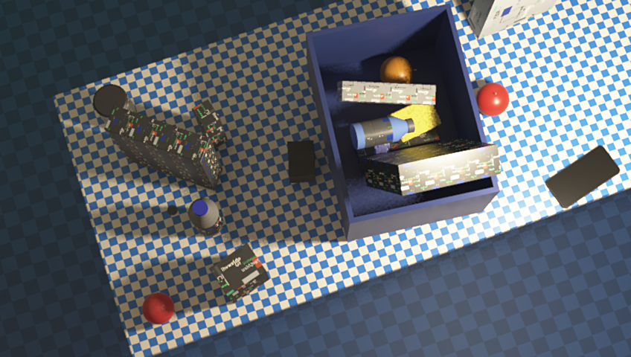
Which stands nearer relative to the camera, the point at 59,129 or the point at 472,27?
the point at 472,27

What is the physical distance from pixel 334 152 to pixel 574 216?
4.536 feet

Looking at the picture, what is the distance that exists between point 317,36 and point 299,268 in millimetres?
496

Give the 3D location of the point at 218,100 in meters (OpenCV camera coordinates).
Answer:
(-0.215, -0.174, 2.210)

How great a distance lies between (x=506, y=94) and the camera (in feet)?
7.05

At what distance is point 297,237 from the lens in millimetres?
2141

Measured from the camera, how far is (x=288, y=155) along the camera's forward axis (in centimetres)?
211.2

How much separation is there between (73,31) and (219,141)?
1.29m

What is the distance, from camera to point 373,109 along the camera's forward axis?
220.0 cm

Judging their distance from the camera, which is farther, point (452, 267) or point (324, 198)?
point (452, 267)

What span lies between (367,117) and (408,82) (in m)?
0.12

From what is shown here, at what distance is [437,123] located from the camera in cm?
209.1

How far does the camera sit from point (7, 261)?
3.07m

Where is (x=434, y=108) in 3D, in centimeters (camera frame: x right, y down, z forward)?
(24.9, -14.6, 209.2)

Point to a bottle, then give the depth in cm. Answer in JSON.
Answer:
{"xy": [380, 131], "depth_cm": 198.4}

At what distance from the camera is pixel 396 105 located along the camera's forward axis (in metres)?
2.20

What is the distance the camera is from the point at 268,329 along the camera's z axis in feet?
9.91

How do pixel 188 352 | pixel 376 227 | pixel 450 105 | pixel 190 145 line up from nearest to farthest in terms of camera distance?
pixel 190 145 < pixel 376 227 < pixel 450 105 < pixel 188 352
